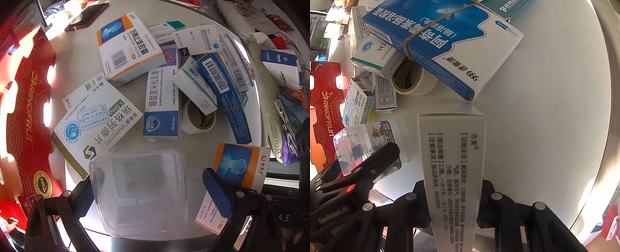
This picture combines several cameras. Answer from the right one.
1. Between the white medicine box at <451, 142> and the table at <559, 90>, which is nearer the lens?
The white medicine box
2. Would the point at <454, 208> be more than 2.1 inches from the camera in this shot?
Yes
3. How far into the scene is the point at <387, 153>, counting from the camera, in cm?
13.9 centimeters
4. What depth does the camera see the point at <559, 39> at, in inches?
3.9 inches
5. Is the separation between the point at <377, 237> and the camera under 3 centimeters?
No
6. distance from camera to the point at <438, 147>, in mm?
56 millimeters
